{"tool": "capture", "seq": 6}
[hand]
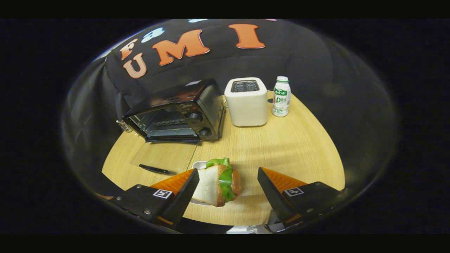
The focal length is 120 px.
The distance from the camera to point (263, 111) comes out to 33.2 centimetres.
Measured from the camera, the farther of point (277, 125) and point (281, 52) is point (281, 52).
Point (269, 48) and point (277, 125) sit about 53.6 centimetres from each other.
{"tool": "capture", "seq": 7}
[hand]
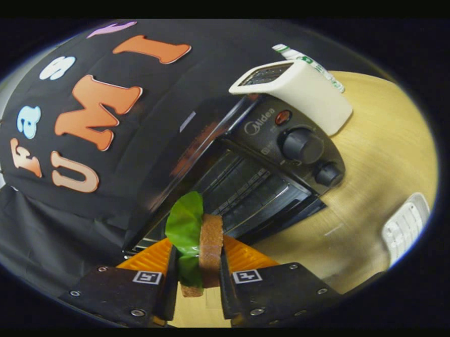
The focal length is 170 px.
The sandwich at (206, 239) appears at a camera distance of 10.0 centimetres.
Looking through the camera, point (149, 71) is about 45.6 centimetres away.
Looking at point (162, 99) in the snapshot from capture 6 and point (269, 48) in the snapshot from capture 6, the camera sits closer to point (162, 99) in the snapshot from capture 6.
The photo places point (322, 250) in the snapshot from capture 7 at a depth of 15.1 centimetres.
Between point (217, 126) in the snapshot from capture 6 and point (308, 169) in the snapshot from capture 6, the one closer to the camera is point (308, 169) in the snapshot from capture 6.
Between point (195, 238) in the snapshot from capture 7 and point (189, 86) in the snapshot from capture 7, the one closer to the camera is point (195, 238) in the snapshot from capture 7.
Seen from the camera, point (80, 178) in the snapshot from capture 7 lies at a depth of 60.4 centimetres.
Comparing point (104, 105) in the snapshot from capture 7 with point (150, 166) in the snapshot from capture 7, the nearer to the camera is point (104, 105) in the snapshot from capture 7.
